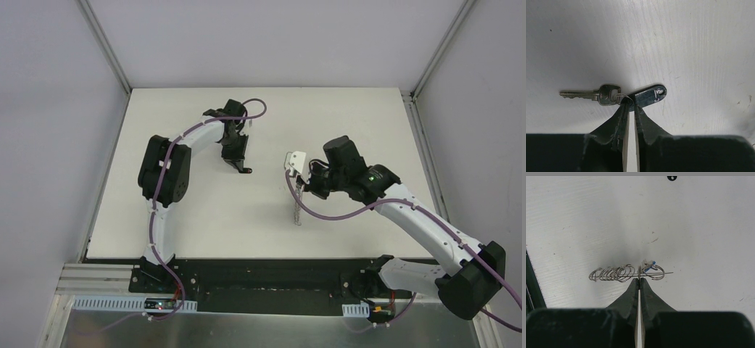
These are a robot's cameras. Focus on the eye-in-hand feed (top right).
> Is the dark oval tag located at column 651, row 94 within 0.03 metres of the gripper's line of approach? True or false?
true
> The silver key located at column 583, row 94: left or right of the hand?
From what I can see, left.
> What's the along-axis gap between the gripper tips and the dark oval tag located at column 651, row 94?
About 0.5 inches.
